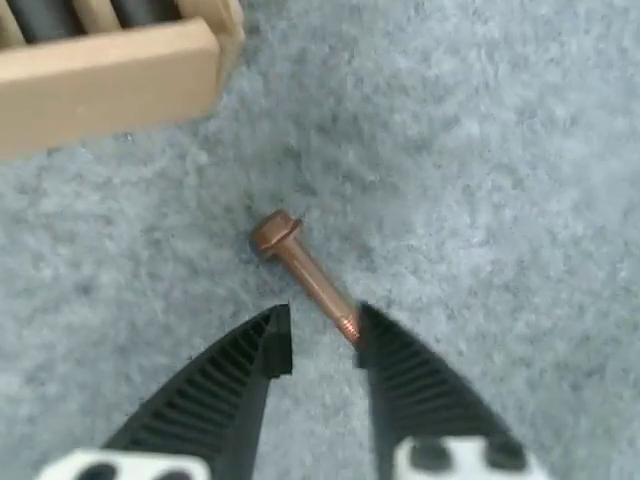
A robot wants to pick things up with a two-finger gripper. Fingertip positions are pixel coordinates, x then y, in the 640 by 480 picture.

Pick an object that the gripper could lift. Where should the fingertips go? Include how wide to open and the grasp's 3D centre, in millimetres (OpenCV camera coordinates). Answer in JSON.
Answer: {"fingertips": [[258, 339], [356, 214]], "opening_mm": 61, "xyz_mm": [-4, 14, 173]}

